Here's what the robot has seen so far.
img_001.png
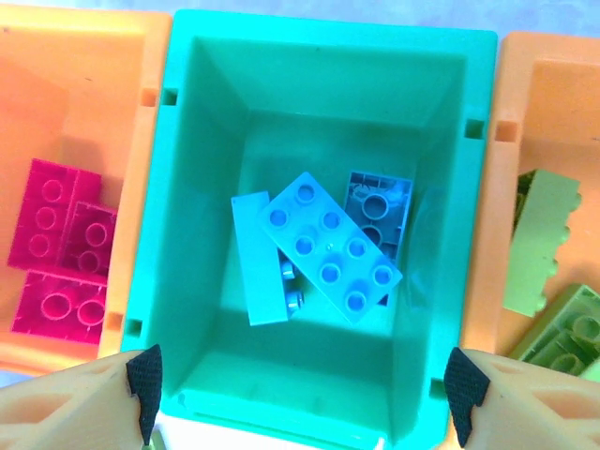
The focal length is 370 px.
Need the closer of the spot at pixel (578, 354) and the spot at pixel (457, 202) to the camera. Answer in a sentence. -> Between the spot at pixel (457, 202) and the spot at pixel (578, 354), the nearer to the camera turns out to be the spot at pixel (457, 202).
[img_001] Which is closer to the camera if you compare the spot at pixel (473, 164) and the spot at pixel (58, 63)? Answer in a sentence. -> Depth-wise, of the spot at pixel (473, 164) and the spot at pixel (58, 63), the nearer is the spot at pixel (473, 164).
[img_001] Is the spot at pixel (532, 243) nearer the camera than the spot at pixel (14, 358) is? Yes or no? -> Yes.
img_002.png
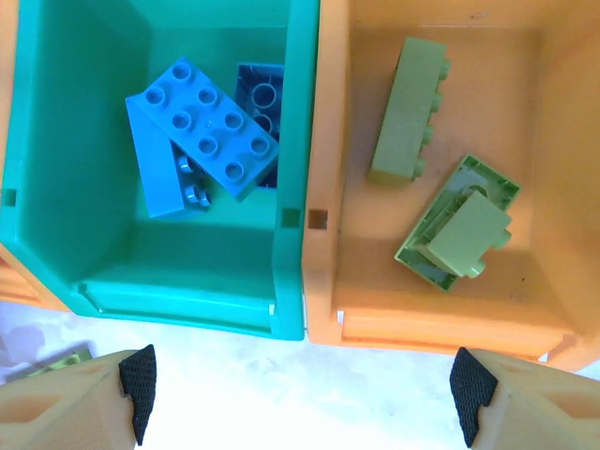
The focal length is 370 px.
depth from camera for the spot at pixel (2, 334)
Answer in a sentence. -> From the look of it, the spot at pixel (2, 334) is 234 mm from the camera.
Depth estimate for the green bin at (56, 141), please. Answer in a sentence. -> The depth of the green bin at (56, 141) is 157 mm.
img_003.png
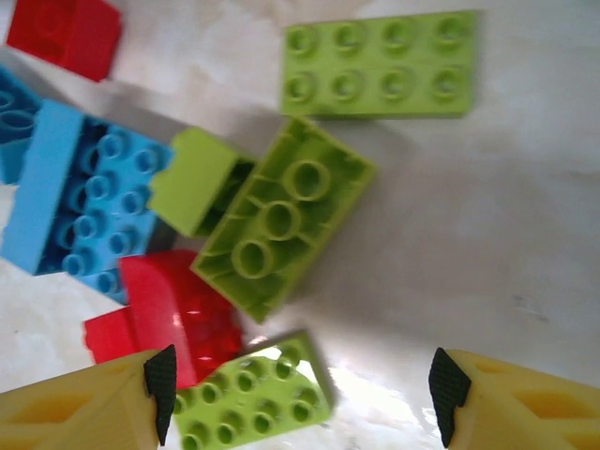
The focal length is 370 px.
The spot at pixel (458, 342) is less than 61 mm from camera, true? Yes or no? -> No.
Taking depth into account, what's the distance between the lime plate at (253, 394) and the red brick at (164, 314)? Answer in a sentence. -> The straight-line distance between the lime plate at (253, 394) and the red brick at (164, 314) is 46 mm.
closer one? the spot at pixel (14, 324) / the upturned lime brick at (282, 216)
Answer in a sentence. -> The spot at pixel (14, 324) and the upturned lime brick at (282, 216) differ in depth, and the closer of them is the upturned lime brick at (282, 216).
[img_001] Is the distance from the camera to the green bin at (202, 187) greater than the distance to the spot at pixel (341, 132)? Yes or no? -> No.
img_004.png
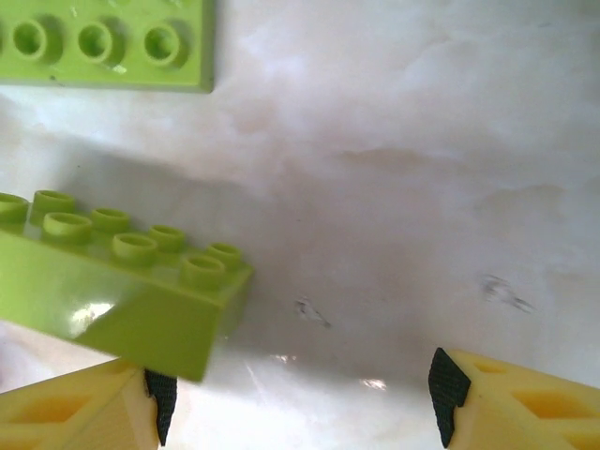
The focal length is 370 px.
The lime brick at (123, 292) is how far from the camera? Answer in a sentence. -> The z-distance from the camera to the lime brick at (123, 292) is 74 mm.
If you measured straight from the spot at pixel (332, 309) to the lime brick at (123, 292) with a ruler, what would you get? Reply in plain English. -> Straight-line distance, the spot at pixel (332, 309) to the lime brick at (123, 292): 55 mm.
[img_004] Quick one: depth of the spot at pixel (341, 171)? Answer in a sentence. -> From where the picture was taken, the spot at pixel (341, 171) is about 99 mm away.
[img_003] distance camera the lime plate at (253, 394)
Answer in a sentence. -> From the lens, the lime plate at (253, 394) is about 139 mm away.
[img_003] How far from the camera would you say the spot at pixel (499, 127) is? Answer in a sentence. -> The spot at pixel (499, 127) appears at a camera distance of 122 mm.
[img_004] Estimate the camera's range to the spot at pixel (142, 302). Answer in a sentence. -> The camera is separated from the spot at pixel (142, 302) by 74 mm.
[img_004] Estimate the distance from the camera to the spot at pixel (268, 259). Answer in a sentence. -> The camera sees the spot at pixel (268, 259) at a depth of 104 mm.
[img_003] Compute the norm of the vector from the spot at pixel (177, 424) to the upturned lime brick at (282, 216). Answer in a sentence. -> distance from the spot at pixel (177, 424) to the upturned lime brick at (282, 216) is roughly 96 mm
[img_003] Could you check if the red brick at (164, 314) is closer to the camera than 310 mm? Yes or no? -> Yes.
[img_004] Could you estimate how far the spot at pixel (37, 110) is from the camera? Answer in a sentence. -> Seen from the camera, the spot at pixel (37, 110) lies at a depth of 103 mm.
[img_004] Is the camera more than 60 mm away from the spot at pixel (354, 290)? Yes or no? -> Yes.
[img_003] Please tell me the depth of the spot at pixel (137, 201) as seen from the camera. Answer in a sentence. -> Looking through the camera, the spot at pixel (137, 201) is about 137 mm away.
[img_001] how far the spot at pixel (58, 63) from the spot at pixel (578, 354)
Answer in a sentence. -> As the crow flies, the spot at pixel (58, 63) to the spot at pixel (578, 354) is 292 mm.
